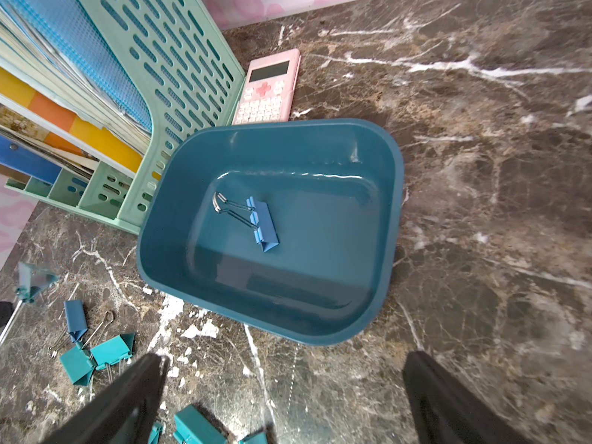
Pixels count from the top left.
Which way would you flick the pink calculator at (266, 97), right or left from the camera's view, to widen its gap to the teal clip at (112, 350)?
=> Right
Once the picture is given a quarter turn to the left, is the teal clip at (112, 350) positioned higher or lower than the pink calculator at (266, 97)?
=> Lower
